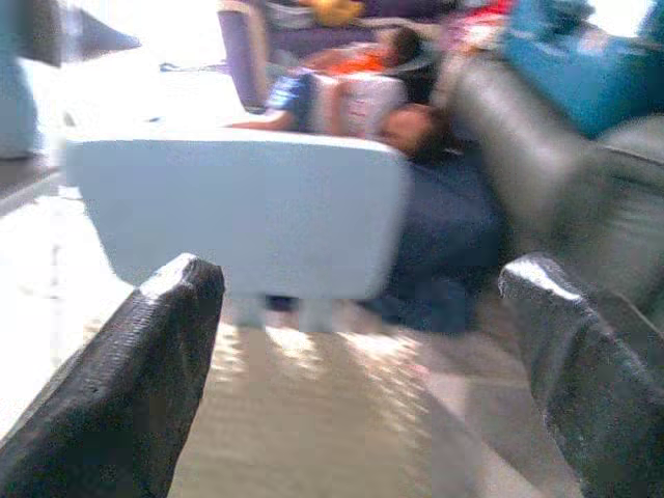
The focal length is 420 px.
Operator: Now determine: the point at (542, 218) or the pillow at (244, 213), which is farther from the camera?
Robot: That would be the point at (542, 218).
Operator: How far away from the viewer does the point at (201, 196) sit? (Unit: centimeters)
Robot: It's about 45.5 cm away.
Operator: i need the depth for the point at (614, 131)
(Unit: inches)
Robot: About 31.0 in.
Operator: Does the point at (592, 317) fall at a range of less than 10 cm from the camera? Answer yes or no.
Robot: Yes
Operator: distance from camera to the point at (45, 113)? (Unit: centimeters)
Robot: It's about 84.9 cm away.
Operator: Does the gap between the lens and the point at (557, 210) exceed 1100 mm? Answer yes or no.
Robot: No
